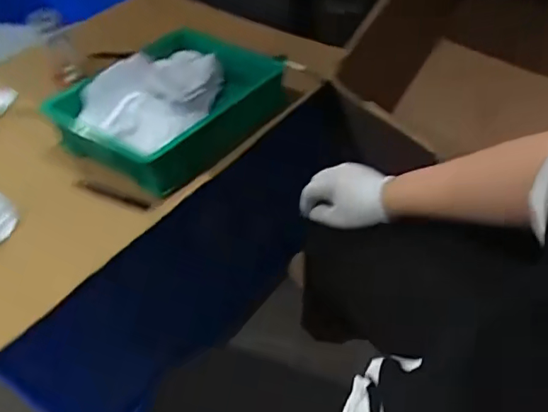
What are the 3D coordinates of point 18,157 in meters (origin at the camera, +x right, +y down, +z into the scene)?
(-0.380, -0.070, 0.803)

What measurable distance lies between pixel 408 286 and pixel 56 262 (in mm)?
494

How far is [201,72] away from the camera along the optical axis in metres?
0.846

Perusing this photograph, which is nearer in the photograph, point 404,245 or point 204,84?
point 404,245

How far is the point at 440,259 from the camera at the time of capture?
1.804ft

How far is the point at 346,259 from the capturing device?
1.913 ft

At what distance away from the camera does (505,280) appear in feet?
1.706

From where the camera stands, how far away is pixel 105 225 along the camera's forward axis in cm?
75.5

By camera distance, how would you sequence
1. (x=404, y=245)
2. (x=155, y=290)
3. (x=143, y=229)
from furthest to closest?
(x=155, y=290) → (x=143, y=229) → (x=404, y=245)

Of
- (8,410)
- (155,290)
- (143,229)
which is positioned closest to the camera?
(143,229)

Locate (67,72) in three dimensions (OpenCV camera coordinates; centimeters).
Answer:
(-37.4, -24.1, 98.4)

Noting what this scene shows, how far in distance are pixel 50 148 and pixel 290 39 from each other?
0.491 metres

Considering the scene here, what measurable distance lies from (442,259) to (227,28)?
71.5cm

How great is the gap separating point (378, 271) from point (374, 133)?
0.323 metres

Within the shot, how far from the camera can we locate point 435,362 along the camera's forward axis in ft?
1.589

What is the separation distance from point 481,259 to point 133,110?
51.2 centimetres

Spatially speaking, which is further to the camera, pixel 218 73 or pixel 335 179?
pixel 218 73

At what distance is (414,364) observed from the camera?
522 mm

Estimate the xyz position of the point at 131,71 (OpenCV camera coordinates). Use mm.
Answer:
(-206, -194, 780)

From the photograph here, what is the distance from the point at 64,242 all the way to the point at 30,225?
49 millimetres

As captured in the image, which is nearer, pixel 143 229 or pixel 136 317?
pixel 143 229

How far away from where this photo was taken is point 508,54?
0.813 meters

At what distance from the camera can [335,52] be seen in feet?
3.530
